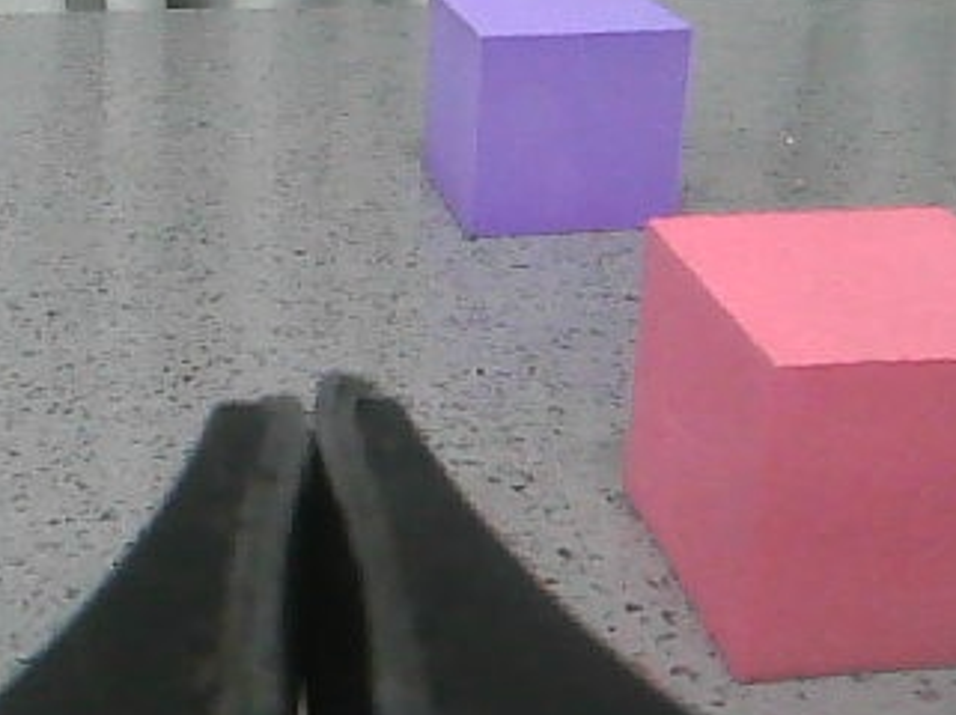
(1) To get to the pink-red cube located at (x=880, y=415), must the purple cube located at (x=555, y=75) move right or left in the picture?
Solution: Right.
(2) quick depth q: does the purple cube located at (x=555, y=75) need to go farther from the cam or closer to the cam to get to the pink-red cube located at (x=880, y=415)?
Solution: Closer.
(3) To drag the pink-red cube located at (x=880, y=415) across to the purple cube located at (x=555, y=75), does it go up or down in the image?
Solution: Up.
